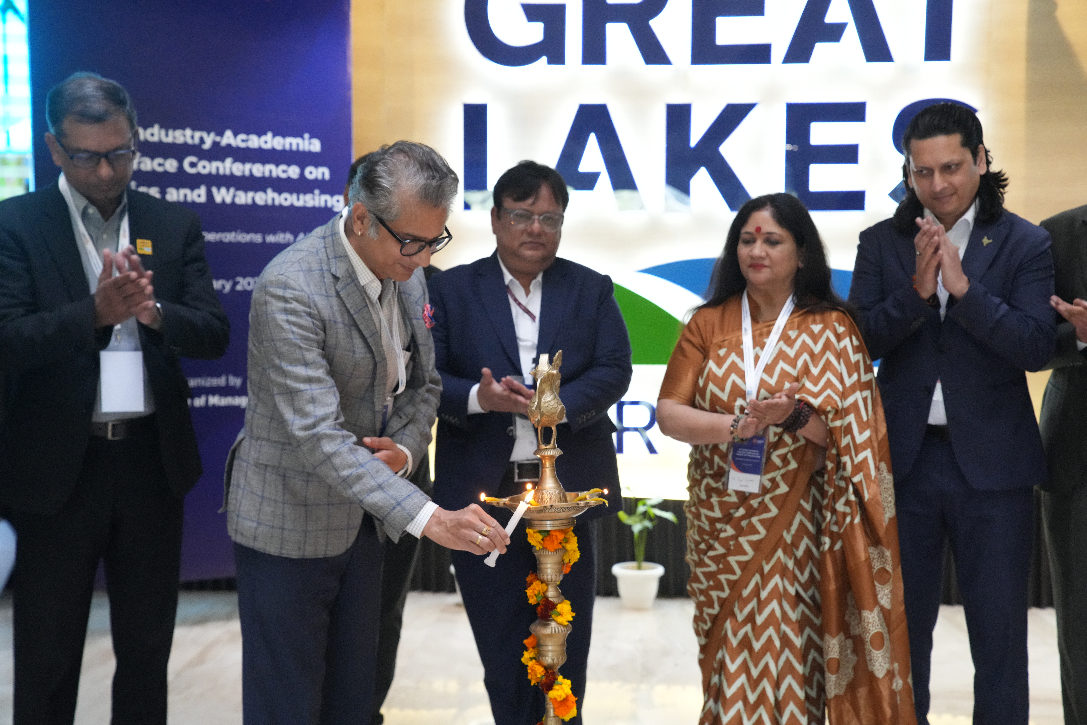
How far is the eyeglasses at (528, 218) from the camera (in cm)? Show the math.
Edge pixels: (502, 210), (563, 217)
True size: about 15.0 cm
Size in the image = sqrt((563 - 502)^2 + (217 - 210)^2) = 61 px
Focal length: about 1180 px
Distance from the camera = focal length * true size / size in the image = 1180 * 15.0 / 61 = 290.2 cm
